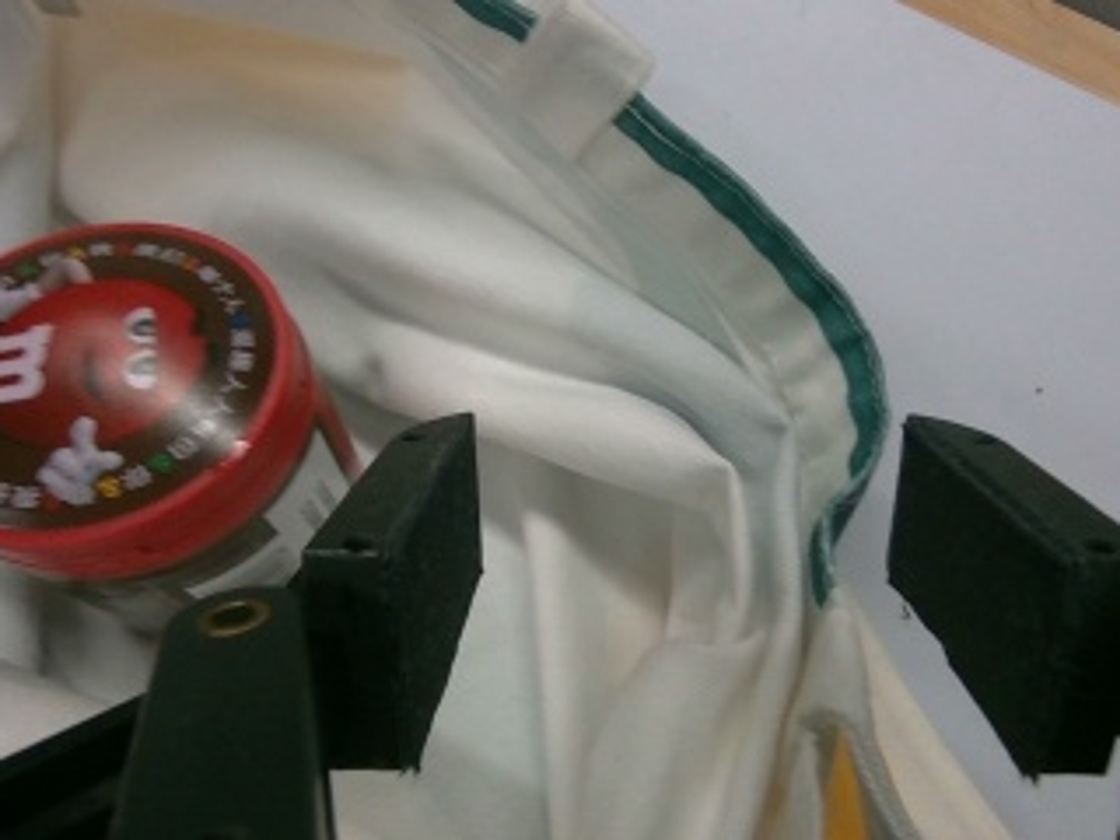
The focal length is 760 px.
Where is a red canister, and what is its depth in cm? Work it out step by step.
Position in the image: (113, 435)
Edge pixels: (43, 575), (211, 240)
Size in pixels = √((211 - 43)² + (575 - 240)²) = 375 px
Actual size ≈ 6.4 cm
Distance = focal length · actual size / size in pixels = 760 · 6.4 / 375 = 13.0 cm
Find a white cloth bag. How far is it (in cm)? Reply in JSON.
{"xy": [537, 271], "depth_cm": 17.1}
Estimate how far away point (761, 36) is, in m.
0.31
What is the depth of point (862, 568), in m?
0.21
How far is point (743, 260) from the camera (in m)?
0.18
